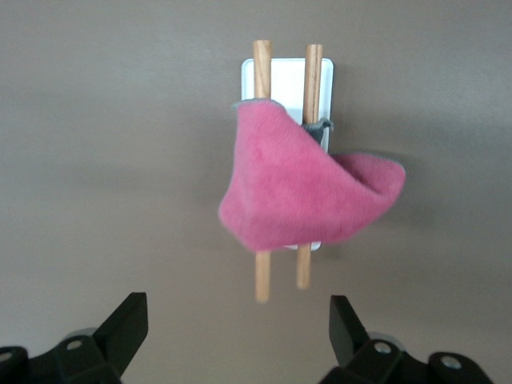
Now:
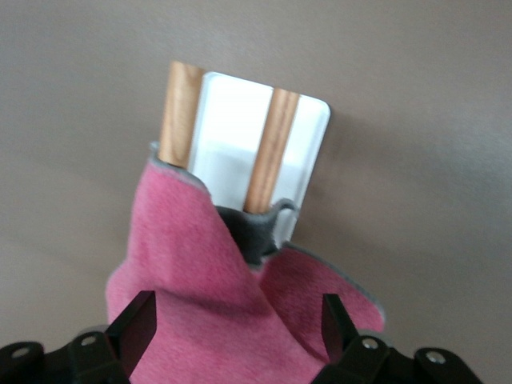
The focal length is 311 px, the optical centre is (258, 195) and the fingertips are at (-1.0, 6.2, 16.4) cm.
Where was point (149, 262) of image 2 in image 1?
[263, 158]
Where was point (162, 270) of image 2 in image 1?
[274, 157]
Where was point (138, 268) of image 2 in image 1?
[256, 166]
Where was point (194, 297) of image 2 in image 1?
[295, 166]
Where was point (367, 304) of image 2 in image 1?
[392, 164]
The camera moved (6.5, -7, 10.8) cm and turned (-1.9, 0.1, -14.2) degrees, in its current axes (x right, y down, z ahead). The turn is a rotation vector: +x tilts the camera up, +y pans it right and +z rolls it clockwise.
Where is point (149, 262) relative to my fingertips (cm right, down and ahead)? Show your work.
Same point in image 1: (263, 158)
Lens distortion: small
Without the rotation = (263, 158) rotated by (1.9, -0.1, 14.2) degrees = (273, 150)
Shift in x = 273 - 149 = 124 px
Pixels from centre = 273 - 258 = 15 px
Depth = (focal length × move right - pixels from centre × move ahead) / shift = (311 × 6.5 - 15 × 10.8) / 124 = (2021.5 - 162) / 124 = 1859.5 / 124 = 15.0 cm
Right of the camera = (x - centre x) × depth / focal length = (149 - 258) × 15.0 / 311 = -5.3 cm
Down from the camera = (y - centre y) × depth / focal length = (262 - 195) × 15.0 / 311 = 3.2 cm
From the fingertips = (right, down, depth) - fingertips = (-5.3, 3.2, 15.0) - (-1.0, 6.2, 16.4) = (-4.3, -3.0, -1.4) cm
Between the fingers? no
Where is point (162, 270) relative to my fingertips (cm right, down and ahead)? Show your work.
Same point in image 1: (274, 157)
Lens distortion: small
Without the rotation = (274, 157) rotated by (1.9, -0.1, 14.2) degrees = (284, 152)
Shift in x = 284 - 162 = 122 px
Pixels from centre = 284 - 258 = 26 px
Depth = (focal length × move right - pixels from centre × move ahead) / shift = (311 × 6.5 - 26 × 10.8) / 122 = (2021.5 - 280.8) / 122 = 1740.7 / 122 = 14.3 cm
Right of the camera = (x - centre x) × depth / focal length = (162 - 258) × 14.3 / 311 = -4.4 cm
Down from the camera = (y - centre y) × depth / focal length = (270 - 195) × 14.3 / 311 = 3.4 cm
From the fingertips = (right, down, depth) - fingertips = (-4.4, 3.4, 14.3) - (-1.0, 6.2, 16.4) = (-3.4, -2.8, -2.1) cm
Between the fingers? no
